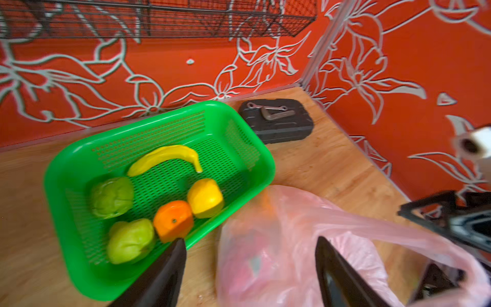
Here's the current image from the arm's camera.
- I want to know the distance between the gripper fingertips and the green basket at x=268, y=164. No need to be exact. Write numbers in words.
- Thirty-two centimetres
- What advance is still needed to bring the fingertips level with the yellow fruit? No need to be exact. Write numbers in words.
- Twenty centimetres
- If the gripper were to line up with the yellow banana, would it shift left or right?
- Left
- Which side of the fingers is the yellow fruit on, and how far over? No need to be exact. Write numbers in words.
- Eight centimetres to the left
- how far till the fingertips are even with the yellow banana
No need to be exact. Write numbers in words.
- Thirty centimetres
